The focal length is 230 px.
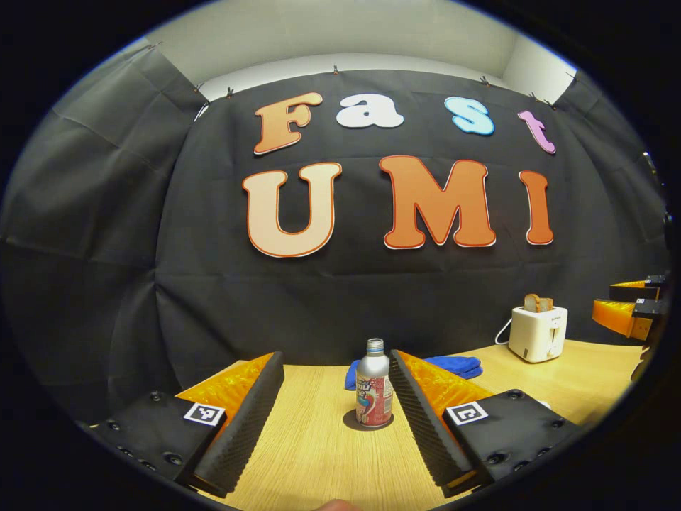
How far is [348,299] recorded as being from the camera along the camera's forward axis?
601 millimetres

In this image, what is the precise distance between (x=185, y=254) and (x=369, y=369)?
2.118ft

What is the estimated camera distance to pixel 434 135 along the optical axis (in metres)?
0.639

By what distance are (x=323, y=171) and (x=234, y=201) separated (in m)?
0.307

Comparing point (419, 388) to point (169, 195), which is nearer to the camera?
point (419, 388)

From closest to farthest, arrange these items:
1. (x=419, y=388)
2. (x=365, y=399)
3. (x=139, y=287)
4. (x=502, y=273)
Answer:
(x=419, y=388) < (x=365, y=399) < (x=139, y=287) < (x=502, y=273)

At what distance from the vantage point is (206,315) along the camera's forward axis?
1.941 ft

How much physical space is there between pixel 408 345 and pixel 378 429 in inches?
14.19

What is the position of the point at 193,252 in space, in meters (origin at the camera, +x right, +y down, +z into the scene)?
(-0.465, -0.014, 0.611)

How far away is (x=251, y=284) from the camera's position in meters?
0.615

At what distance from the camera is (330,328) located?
602mm

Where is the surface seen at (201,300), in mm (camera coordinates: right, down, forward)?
(-427, 156, 590)

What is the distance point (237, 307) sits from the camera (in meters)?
0.612

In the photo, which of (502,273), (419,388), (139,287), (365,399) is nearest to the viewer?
(419,388)

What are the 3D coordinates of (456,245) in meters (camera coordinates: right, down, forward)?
(0.332, -0.032, 0.590)

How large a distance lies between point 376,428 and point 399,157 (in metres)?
0.761

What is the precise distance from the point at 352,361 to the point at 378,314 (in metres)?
0.183

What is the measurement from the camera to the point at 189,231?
617mm

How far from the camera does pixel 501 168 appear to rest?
1.974 feet

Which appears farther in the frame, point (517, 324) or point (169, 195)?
point (169, 195)

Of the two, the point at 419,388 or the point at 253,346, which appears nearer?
the point at 419,388

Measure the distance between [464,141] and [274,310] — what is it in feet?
2.946

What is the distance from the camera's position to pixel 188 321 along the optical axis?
0.563 metres
